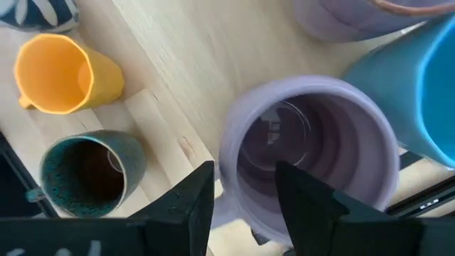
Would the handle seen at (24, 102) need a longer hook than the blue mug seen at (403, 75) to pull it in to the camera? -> yes
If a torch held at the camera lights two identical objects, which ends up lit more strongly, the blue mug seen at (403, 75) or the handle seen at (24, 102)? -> the blue mug
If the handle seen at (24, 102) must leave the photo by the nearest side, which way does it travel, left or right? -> left
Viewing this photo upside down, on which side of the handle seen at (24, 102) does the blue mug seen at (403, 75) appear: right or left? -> left
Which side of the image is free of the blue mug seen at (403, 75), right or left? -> left
